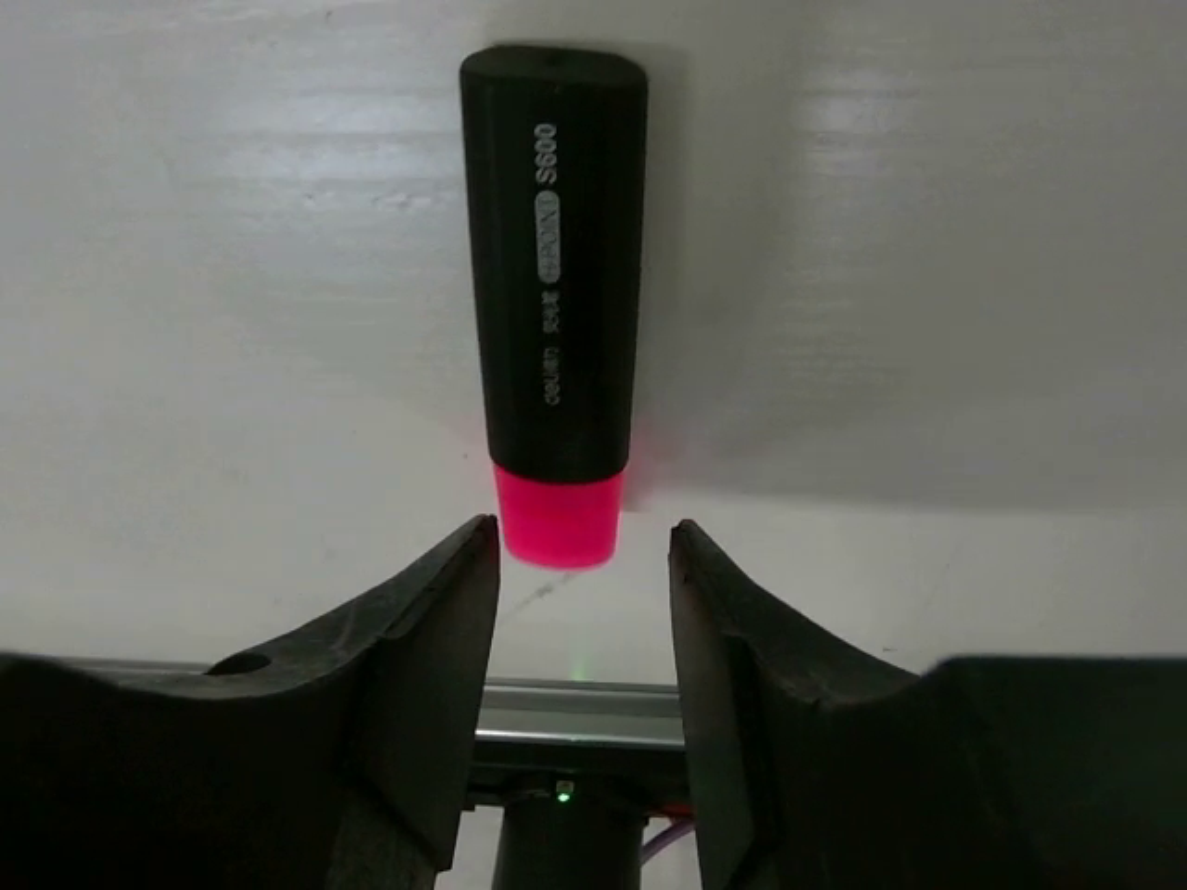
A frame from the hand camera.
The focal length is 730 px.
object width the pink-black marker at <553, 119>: 2.5 centimeters.
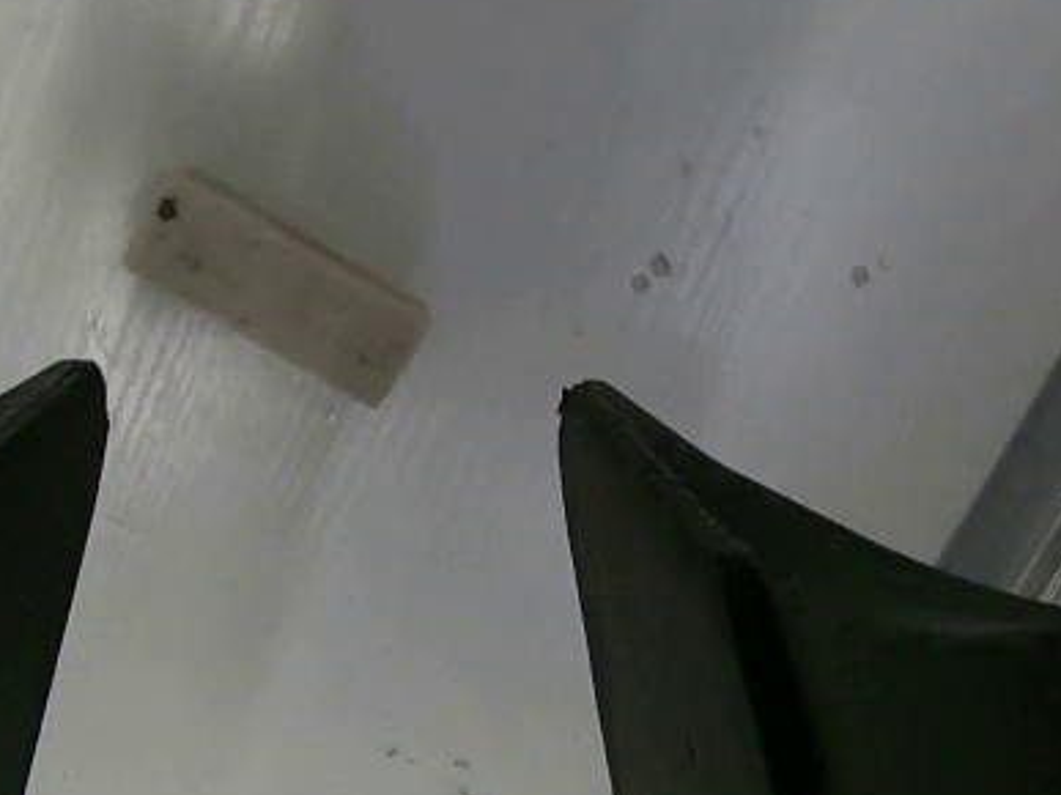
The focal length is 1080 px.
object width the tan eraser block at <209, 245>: 2.1 centimeters.
